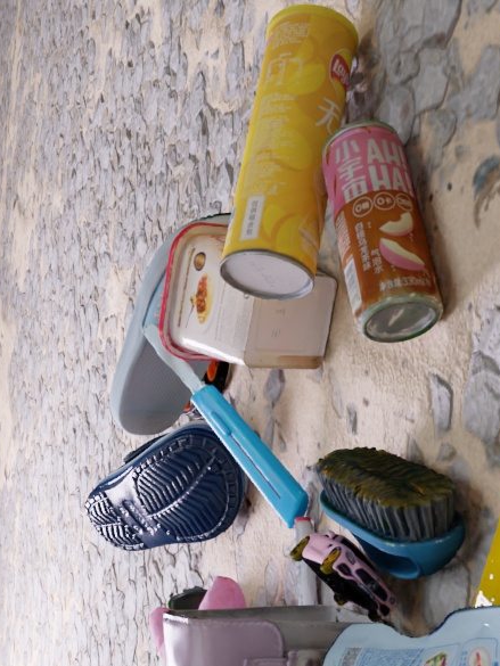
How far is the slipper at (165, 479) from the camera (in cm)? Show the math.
Edge pixels: (104, 539), (231, 456)
True size parallel to the image plane ≈ 15.1 cm
Apparent size = √((231 − 104)² + (539 − 456)²) = 152 px
Focal length ≈ 1050 px
Depth = focal length × true size ÷ apparent size = 1050 × 15.1 ÷ 152 = 104.3 cm
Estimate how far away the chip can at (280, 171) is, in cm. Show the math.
Edge pixels: (318, 5), (262, 299)
True size parallel to the image plane ≈ 22.0 cm
Apparent size = √((318 − 262)² + (299 − 5)²) = 299 px
Depth = focal length × true size ÷ apparent size = 1050 × 22.0 ÷ 299 = 77.3 cm
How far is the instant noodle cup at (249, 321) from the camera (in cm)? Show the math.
Edge pixels: (162, 291), (336, 290)
True size parallel to the image plane ≈ 14.2 cm
Apparent size = √((336 − 162)² + (291 − 290)²) = 174 px
Depth = focal length × true size ÷ apparent size = 1050 × 14.2 ÷ 174 = 85.7 cm
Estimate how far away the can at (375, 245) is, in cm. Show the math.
Edge pixels: (352, 124), (406, 340)
True size parallel to the image plane ≈ 14.8 cm
Apparent size = √((406 − 352)² + (340 − 124)²) = 223 px
Depth = focal length × true size ÷ apparent size = 1050 × 14.8 ÷ 223 = 69.7 cm
